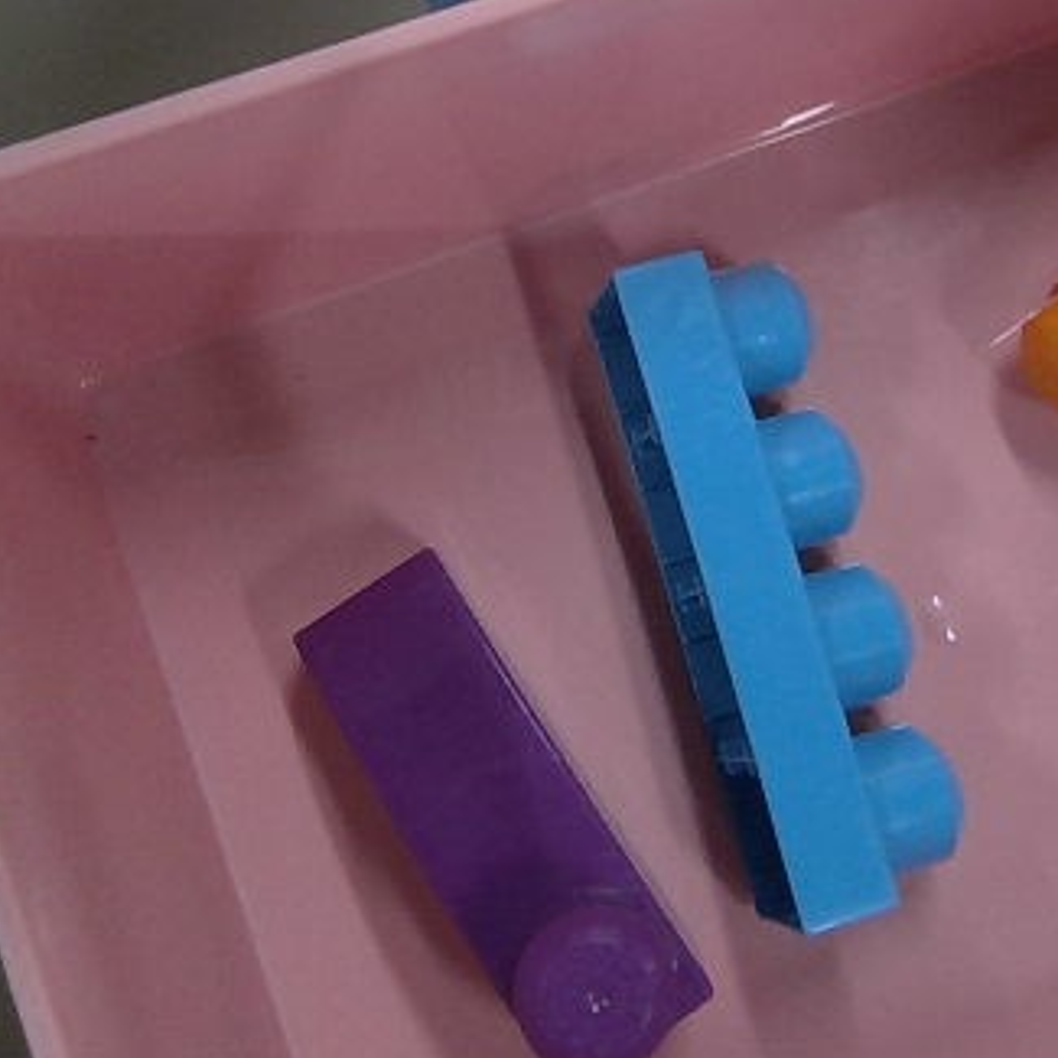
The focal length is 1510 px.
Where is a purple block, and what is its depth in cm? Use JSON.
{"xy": [590, 961], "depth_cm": 24.6}
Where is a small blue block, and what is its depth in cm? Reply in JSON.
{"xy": [841, 812], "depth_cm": 27.9}
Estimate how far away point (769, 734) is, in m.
0.280
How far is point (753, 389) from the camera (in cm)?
30.7
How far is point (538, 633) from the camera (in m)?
0.313
